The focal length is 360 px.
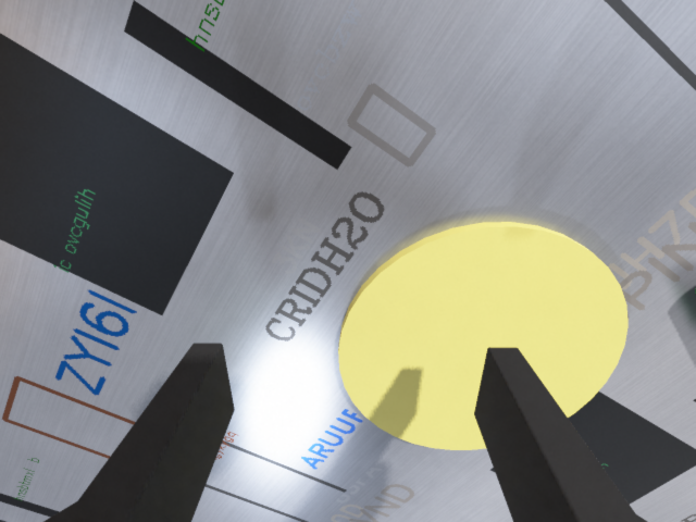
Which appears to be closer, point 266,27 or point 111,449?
point 266,27

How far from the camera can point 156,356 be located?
5.26 inches

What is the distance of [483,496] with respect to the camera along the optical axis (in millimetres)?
171

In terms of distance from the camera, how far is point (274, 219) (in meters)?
0.109

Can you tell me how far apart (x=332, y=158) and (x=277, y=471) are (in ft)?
0.466

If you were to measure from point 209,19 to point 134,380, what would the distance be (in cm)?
12.7

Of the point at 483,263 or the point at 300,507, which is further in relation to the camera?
the point at 300,507

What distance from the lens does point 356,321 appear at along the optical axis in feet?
0.396

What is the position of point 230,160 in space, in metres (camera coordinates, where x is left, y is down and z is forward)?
(0.033, -0.028, 0.101)

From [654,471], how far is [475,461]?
3.18 inches

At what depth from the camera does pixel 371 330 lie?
0.401 feet

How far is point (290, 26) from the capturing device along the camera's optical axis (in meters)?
0.087

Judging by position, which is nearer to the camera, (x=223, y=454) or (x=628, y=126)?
(x=628, y=126)

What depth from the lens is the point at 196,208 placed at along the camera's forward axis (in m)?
0.108

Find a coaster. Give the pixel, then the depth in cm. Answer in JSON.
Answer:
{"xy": [468, 309], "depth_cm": 11.8}

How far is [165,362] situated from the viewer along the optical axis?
0.135m

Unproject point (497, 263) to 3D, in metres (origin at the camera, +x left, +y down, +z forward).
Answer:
(-0.046, 0.001, 0.111)

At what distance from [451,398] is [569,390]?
0.142 ft
